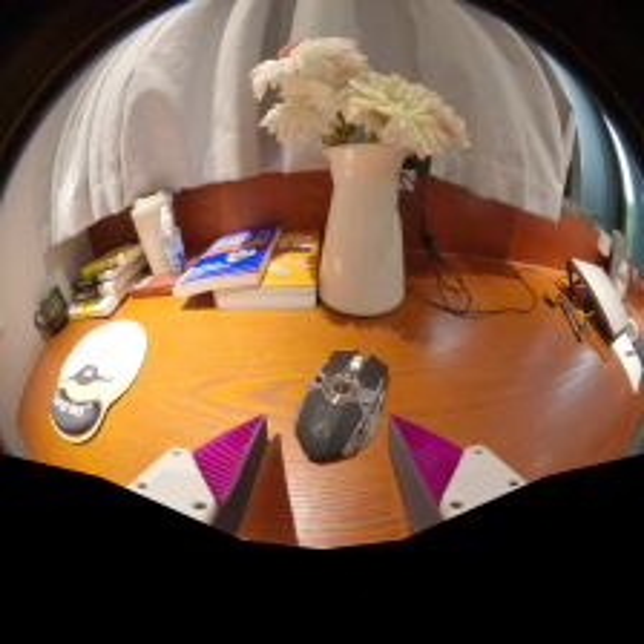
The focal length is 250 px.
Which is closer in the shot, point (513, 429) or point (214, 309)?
point (513, 429)

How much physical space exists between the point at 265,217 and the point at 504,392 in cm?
51.2

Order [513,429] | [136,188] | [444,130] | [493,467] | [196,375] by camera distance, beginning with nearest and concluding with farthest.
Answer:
[493,467], [444,130], [513,429], [196,375], [136,188]

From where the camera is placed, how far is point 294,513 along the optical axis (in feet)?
0.491

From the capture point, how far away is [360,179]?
9.72 inches

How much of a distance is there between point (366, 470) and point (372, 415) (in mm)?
49

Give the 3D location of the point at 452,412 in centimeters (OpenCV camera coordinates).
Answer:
(13.0, 9.1, 21.4)

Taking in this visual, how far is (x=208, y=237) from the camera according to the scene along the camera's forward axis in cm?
50.0

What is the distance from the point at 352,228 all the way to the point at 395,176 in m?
0.084

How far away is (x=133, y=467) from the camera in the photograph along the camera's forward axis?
0.159 meters

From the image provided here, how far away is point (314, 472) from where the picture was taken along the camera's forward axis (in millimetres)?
179

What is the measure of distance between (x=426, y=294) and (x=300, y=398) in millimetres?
264

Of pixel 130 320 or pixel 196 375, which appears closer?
pixel 196 375

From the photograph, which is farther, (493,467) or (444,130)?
(444,130)

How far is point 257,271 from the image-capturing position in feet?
1.077

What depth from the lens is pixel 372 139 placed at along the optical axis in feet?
0.649

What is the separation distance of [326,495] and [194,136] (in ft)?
1.826

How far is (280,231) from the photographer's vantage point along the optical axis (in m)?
0.481

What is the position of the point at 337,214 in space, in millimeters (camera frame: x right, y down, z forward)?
(19, -131, 289)

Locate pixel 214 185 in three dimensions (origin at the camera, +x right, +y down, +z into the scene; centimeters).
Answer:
(-22.4, -28.1, 43.0)

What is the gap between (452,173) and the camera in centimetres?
35.0

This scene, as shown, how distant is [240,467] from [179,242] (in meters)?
0.409

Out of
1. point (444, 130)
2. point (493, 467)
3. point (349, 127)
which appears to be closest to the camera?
point (493, 467)
